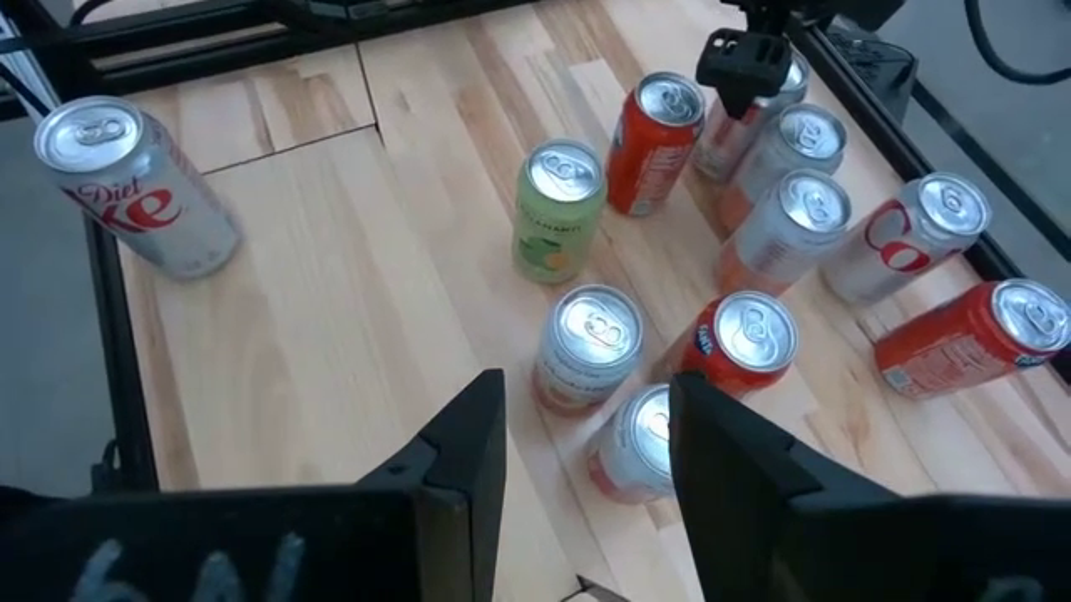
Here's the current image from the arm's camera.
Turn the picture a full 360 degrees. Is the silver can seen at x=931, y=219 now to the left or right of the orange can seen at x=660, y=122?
right

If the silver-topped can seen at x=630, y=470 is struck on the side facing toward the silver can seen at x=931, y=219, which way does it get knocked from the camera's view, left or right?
left

